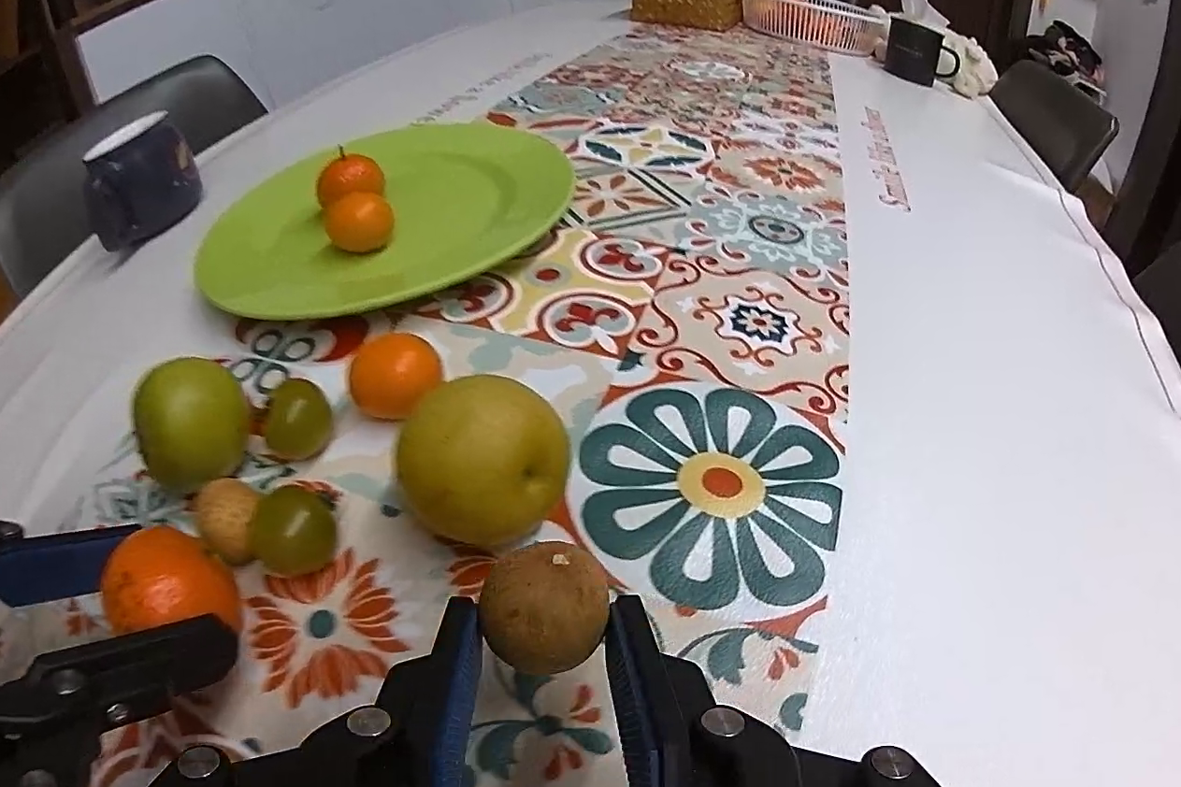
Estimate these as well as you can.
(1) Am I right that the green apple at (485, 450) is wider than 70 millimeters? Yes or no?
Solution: no
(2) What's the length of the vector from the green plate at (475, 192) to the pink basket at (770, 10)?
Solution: 767 millimeters
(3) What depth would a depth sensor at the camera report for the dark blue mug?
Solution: 312 millimeters
